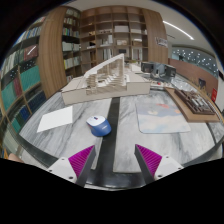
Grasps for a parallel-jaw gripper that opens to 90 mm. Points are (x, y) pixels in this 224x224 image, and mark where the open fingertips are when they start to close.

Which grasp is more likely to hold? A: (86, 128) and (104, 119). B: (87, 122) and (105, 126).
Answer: A

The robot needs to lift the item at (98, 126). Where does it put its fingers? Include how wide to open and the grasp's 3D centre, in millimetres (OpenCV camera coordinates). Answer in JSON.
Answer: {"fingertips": [[91, 136], [113, 125]], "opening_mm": 88, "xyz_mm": [-33, 66, 294]}

